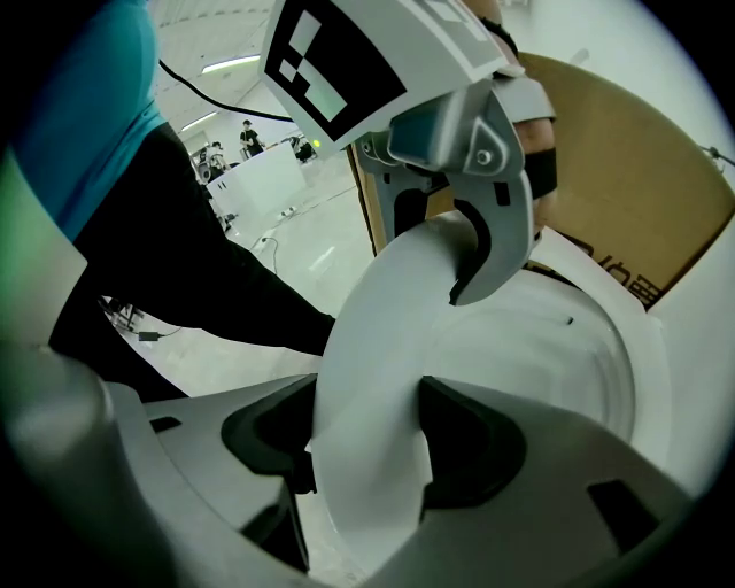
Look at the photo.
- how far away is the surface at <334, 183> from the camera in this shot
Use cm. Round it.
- About 170 cm from the camera.
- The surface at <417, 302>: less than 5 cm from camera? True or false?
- False
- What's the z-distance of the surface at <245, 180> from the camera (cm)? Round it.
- Roughly 140 cm.
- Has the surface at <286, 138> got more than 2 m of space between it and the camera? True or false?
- True
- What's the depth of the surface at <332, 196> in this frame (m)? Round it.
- 1.46 m.
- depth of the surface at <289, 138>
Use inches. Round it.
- Maybe 110 in.
